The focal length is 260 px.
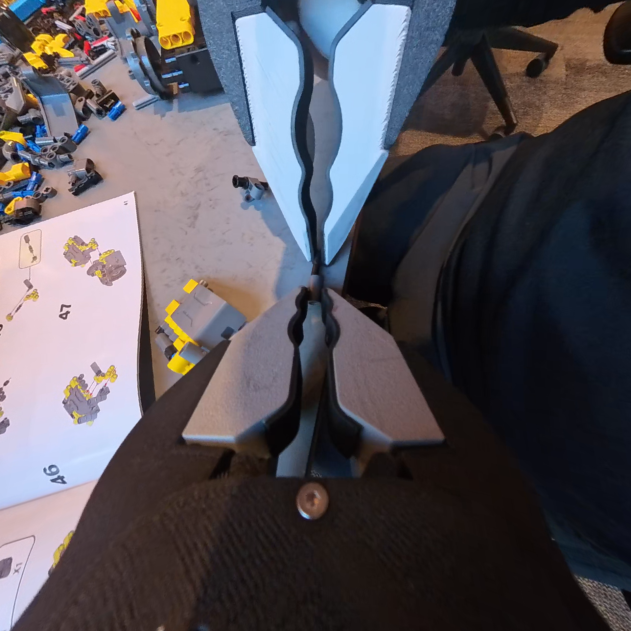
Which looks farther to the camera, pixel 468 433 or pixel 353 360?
pixel 353 360

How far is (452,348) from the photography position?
22.0cm

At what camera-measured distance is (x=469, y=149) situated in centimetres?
27.4

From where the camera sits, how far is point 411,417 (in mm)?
69

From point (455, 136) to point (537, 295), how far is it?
114.1 cm

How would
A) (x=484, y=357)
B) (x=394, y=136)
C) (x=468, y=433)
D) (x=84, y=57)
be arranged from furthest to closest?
(x=84, y=57) > (x=484, y=357) > (x=394, y=136) > (x=468, y=433)

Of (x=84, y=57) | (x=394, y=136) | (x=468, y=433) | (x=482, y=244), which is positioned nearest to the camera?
(x=468, y=433)

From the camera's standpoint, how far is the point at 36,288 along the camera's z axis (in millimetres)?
176

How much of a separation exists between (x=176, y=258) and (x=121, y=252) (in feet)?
0.131

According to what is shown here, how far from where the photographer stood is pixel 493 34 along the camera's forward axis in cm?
89.9

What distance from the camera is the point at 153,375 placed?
152 mm

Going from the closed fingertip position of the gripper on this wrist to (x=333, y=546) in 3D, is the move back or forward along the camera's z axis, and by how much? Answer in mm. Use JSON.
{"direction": "back", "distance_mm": 108}

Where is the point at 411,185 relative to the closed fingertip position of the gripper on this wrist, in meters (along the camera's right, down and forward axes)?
(0.105, -0.125, 0.134)

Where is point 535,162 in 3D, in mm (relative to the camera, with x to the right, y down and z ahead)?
(150, -104, 181)

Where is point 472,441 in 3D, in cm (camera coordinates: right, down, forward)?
(3.8, 3.0, 6.4)

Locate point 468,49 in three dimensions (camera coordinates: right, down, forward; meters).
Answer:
(0.496, -0.861, 0.857)

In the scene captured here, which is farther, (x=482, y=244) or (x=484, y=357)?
(x=482, y=244)

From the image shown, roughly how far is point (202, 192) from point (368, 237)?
18.4 centimetres

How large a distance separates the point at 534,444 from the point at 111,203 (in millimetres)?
322

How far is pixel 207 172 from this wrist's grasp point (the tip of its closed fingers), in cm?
12.5

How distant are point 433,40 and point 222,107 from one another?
17.9cm

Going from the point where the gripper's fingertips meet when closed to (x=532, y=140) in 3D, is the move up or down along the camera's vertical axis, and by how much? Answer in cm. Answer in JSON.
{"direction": "up", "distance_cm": 14.1}

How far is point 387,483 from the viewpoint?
2.06 inches

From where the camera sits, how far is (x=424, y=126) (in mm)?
1014

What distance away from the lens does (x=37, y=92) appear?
20.7 cm

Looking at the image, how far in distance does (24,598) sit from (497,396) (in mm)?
250

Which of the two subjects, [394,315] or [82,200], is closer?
[82,200]
